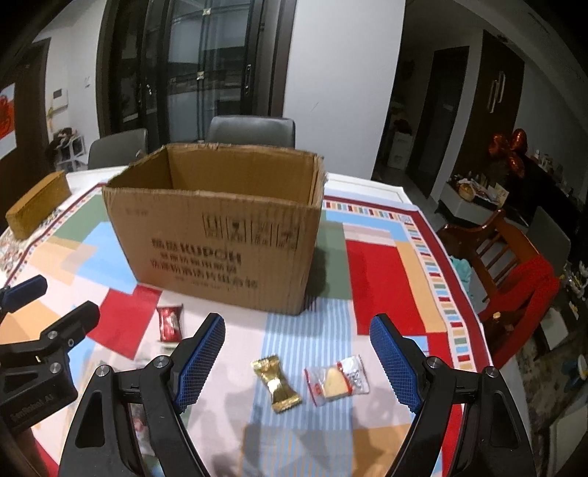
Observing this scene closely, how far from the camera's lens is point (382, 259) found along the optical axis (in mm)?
358

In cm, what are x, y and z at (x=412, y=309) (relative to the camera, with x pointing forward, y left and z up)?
(28.3, -16.2, -8.1)

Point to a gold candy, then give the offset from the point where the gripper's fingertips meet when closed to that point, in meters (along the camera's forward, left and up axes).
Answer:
(275, 383), offset (0.062, 0.022, -0.090)

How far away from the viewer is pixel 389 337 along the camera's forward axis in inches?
3.56

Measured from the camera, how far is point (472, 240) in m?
0.580

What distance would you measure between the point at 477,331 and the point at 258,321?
0.324 metres

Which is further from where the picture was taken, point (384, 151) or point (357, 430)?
point (384, 151)

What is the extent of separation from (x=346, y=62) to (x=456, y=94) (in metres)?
1.882

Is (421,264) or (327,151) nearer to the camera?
(421,264)

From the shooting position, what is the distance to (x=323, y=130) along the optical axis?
116.2 centimetres

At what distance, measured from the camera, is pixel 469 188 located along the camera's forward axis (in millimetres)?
1609

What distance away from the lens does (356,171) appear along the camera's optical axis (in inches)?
51.52

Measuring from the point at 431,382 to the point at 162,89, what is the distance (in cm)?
183.3

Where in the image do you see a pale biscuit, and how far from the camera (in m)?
(336,379), 0.199 m

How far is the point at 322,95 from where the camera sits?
1023mm

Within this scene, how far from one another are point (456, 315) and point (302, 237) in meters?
0.282

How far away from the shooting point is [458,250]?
60.8cm

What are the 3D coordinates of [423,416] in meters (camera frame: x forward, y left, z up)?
(0.047, -0.038, -0.049)

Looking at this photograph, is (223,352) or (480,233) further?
(480,233)
